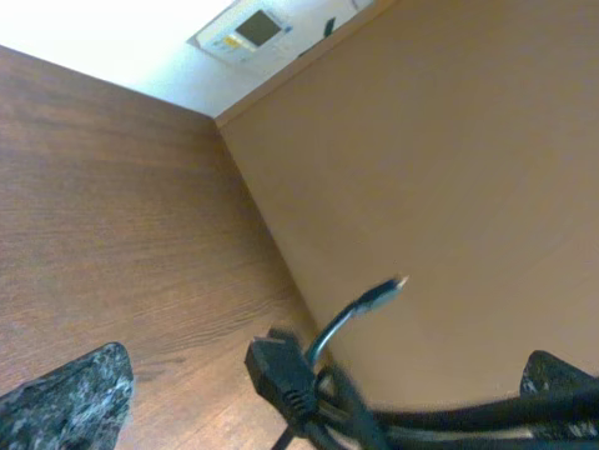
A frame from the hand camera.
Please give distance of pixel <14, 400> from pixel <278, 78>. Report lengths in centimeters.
They're about 83.8 cm apart.
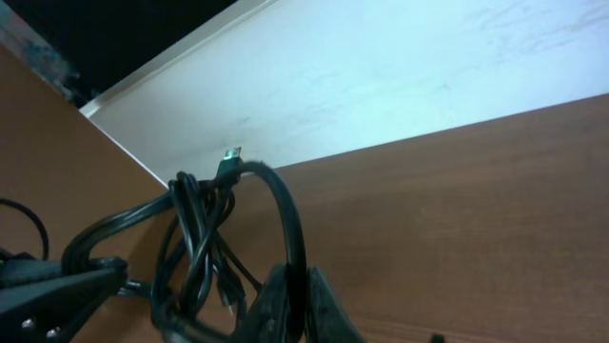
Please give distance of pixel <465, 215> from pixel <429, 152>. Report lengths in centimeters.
They're about 16.6 cm apart.
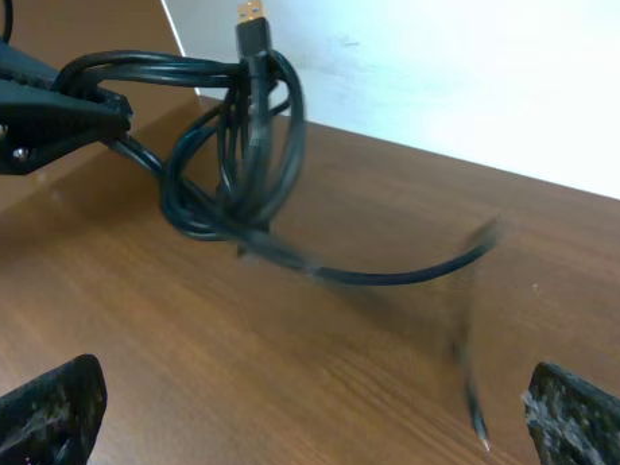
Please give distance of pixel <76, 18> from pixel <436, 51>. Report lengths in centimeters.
They're about 68.1 cm apart.
